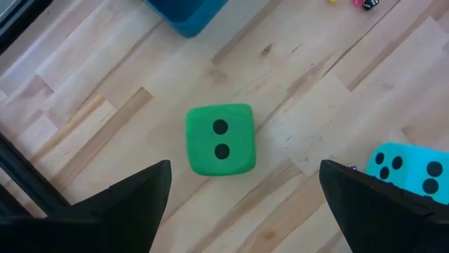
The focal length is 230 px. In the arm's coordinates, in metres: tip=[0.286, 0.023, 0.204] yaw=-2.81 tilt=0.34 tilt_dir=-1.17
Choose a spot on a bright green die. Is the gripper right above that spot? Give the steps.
Bright green die: pixel (219, 139)
Spot straight below the gripper: (239, 144)
Offset right in the image ≈ -0.021 m
Offset up in the image ≈ 0.005 m
Image right, in the arm's axes = (cos(yaw), sin(yaw)) = (cos(-2.81), sin(-2.81)) = (-0.946, -0.326)
Image up, in the arm's axes = (-sin(yaw), cos(yaw)) = (0.326, -0.946)
Move = offset right * image right + offset up * image up = -0.021 * (-0.946, -0.326) + 0.005 * (0.326, -0.946) = (0.021, 0.002) m
Goal = tip + move = (0.286, 0.023) + (0.021, 0.002) = (0.307, 0.025) m
Distance to move = sqrt(0.021^2 + 0.002^2) = 0.021 m
Lined up (within 0.02 m)? 0.021 >= 0.02, so no
